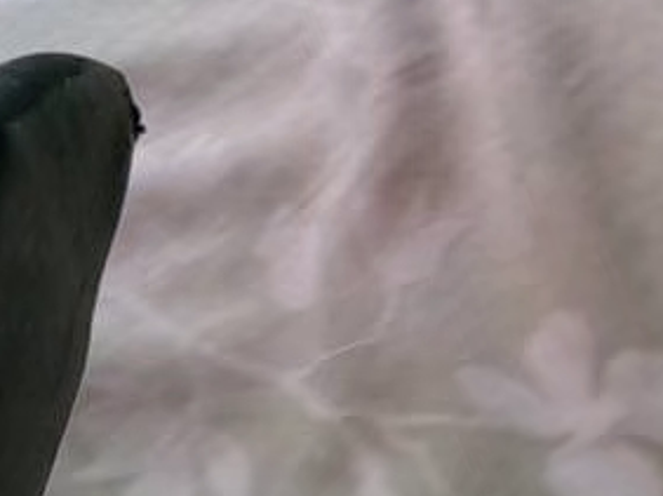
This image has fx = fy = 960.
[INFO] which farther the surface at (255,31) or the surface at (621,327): the surface at (255,31)
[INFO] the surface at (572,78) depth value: 205 millimetres
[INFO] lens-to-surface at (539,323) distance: 176 millimetres
